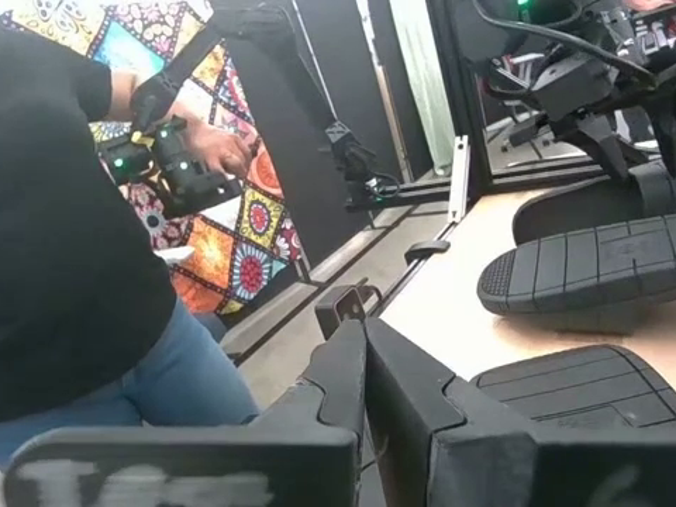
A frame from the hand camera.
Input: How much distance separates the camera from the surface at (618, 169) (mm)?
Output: Depth: 425 millimetres.
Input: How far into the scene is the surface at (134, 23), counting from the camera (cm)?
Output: 194.4 centimetres or so.
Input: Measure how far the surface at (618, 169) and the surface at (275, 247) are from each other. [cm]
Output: I get 227.5 centimetres.
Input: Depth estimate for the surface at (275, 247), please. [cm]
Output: Roughly 261.4 centimetres from the viewpoint.
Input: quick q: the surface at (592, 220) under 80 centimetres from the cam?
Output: yes
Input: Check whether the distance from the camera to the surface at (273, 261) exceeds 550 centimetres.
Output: no
